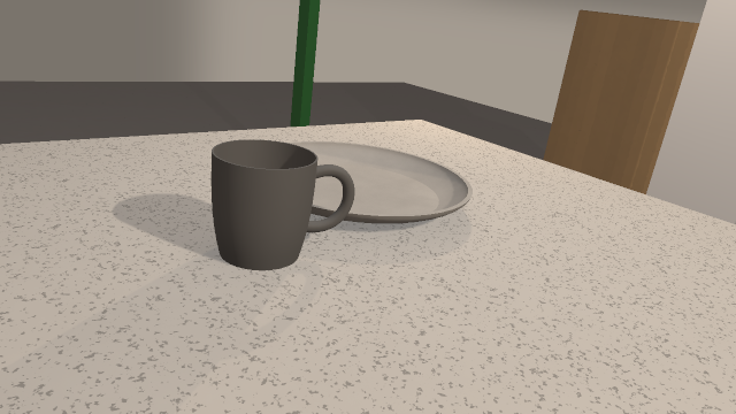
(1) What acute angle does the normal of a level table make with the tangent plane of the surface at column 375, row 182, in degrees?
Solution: 90 deg.
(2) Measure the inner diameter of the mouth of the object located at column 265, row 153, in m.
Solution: 0.08 m.
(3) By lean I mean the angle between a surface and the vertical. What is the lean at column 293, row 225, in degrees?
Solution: 6 deg.
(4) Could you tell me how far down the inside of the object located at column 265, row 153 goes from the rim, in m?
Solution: 0.08 m.
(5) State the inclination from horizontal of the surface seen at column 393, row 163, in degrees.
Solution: 27 deg.
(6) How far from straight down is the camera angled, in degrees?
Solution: 70 deg.
